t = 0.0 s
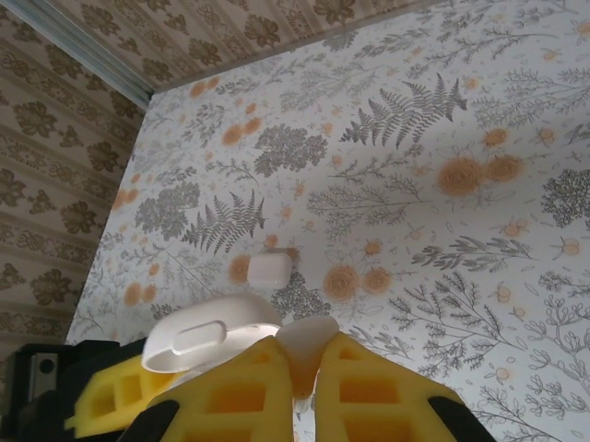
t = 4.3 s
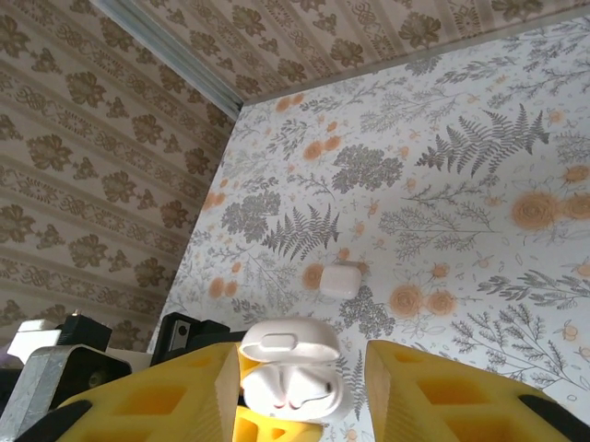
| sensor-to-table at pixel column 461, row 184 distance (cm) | 45 |
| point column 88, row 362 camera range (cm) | 16 |
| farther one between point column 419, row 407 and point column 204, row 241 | point column 204, row 241 |
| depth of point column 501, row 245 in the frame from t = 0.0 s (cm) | 34 |
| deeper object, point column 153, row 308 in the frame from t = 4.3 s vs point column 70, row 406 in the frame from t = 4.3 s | point column 153, row 308 in the frame from t = 4.3 s |
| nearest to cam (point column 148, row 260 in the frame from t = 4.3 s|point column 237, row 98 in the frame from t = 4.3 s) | point column 148, row 260 in the frame from t = 4.3 s |
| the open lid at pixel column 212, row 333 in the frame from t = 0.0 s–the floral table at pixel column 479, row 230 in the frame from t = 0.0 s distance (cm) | 33 |
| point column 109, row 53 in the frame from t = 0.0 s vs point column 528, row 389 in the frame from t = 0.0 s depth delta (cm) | 46 |
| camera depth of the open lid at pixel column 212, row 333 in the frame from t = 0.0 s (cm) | 10 |
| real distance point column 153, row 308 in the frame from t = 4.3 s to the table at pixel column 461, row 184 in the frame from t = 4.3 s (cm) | 68 |
